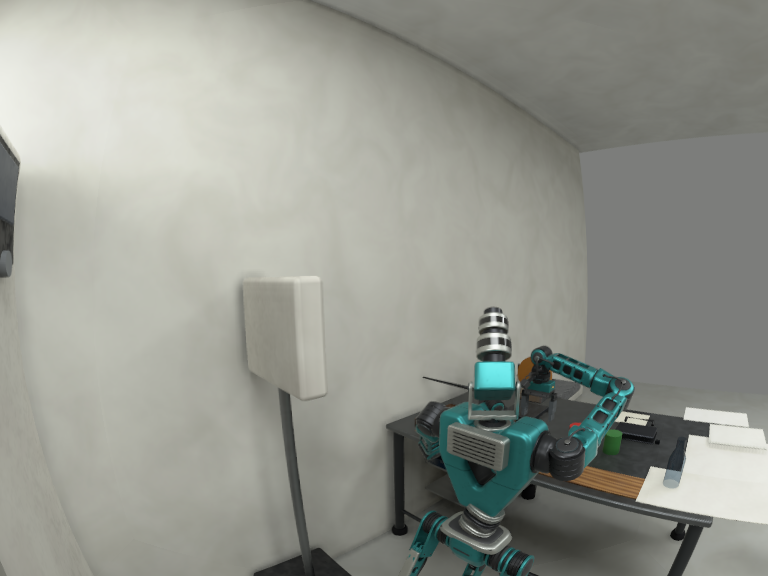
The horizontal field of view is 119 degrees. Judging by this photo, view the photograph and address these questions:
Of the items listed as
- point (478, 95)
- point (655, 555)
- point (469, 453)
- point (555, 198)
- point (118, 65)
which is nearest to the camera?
point (469, 453)

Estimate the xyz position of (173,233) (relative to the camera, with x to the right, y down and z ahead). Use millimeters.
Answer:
(-766, -198, 1193)

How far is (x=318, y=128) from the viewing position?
158.4 cm

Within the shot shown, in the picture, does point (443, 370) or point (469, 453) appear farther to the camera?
point (443, 370)

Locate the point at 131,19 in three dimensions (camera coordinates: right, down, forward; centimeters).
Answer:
(-100.8, -107.2, 96.1)

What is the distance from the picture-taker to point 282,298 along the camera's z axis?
1.08 meters

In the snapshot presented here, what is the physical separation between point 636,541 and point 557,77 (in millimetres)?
3143

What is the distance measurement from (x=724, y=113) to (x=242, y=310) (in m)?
4.14

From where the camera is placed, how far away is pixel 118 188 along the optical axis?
1.04m

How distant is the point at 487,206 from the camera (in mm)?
2477

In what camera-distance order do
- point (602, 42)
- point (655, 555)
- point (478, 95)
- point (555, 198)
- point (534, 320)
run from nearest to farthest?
point (655, 555) < point (602, 42) < point (478, 95) < point (534, 320) < point (555, 198)

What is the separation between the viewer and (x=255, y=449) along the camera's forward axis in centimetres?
140.6

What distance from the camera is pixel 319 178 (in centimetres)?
160.0

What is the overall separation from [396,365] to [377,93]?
146.2 centimetres

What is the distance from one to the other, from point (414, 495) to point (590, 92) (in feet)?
10.70

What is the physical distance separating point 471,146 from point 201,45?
179.5cm

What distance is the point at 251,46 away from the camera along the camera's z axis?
4.358 feet

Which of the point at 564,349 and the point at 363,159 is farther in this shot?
the point at 564,349

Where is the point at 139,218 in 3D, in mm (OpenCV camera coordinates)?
(-867, -246, 1104)

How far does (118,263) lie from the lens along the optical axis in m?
1.06

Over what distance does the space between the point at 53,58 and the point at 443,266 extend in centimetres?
220.8

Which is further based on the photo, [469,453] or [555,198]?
[555,198]

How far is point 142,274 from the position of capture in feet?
3.68
